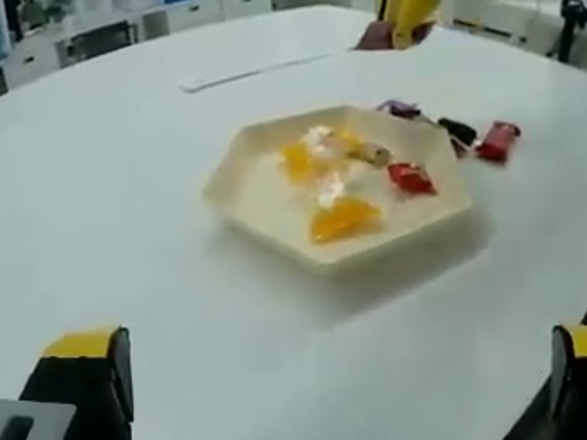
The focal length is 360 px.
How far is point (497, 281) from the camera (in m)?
0.23
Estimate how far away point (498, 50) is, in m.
0.77
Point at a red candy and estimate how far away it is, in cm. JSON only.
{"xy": [409, 177], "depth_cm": 29.7}
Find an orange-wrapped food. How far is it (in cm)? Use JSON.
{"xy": [353, 216], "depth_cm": 26.4}
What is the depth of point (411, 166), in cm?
30.6
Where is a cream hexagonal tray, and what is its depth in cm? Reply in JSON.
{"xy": [250, 190], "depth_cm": 31.0}
